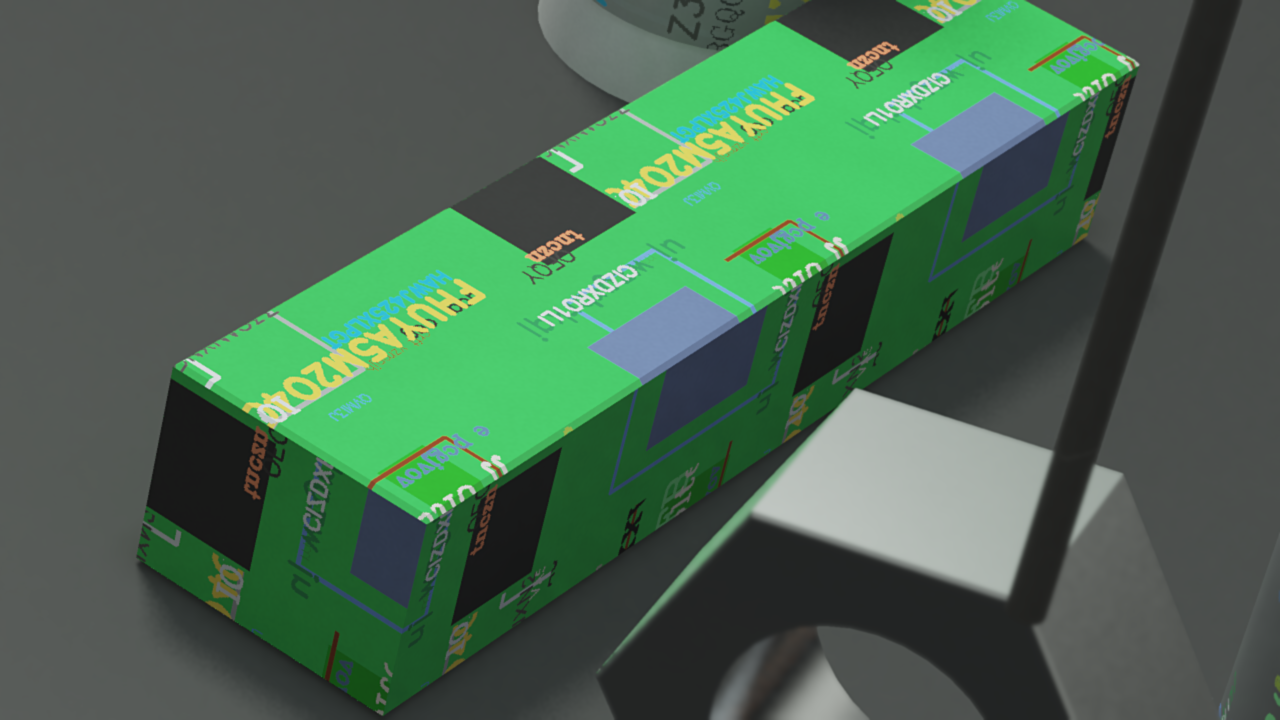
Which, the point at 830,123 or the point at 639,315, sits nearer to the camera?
the point at 639,315

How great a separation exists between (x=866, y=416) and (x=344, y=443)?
362 mm

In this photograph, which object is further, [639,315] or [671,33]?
[671,33]

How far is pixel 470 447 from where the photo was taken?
77.0cm

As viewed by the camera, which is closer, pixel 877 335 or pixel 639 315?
pixel 639 315

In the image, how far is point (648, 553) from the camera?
0.821 meters

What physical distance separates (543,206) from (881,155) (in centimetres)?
6.4

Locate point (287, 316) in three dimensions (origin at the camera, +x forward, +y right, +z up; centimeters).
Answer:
(78.7, -5.2, 0.6)

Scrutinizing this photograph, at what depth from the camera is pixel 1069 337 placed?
0.895 m

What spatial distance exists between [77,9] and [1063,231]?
0.571 ft

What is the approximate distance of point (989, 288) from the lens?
0.894 meters

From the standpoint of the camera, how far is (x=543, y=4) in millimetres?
940

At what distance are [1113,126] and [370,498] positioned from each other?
0.198 m

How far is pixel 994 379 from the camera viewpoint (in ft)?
2.888

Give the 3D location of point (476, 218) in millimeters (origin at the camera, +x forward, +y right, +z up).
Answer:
(819, -25, 22)

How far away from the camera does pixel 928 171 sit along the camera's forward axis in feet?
2.813

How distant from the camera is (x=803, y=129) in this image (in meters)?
0.860
